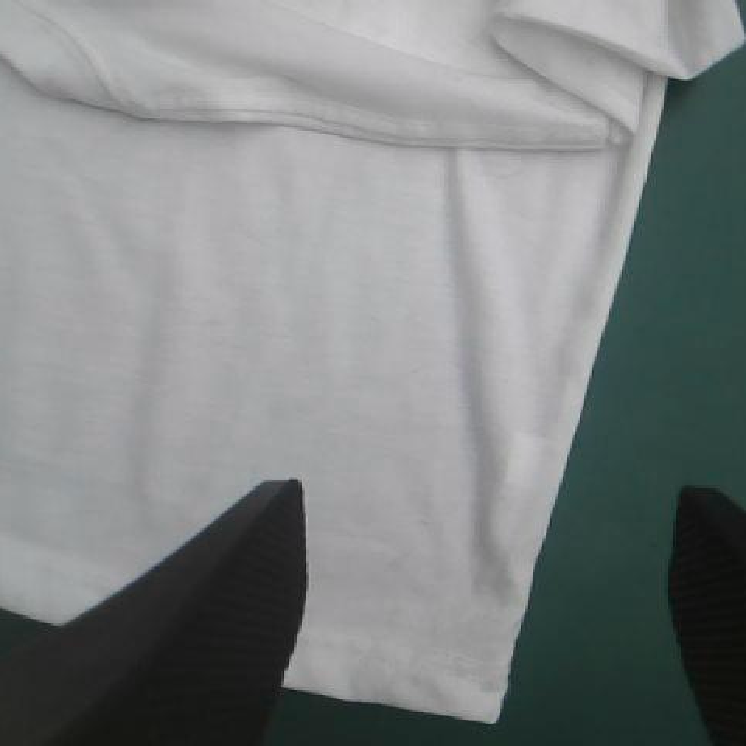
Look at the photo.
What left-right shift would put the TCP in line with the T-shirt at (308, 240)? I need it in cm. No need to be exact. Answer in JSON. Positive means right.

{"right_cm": -7}

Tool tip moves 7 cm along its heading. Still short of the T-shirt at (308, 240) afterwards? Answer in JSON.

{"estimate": true}

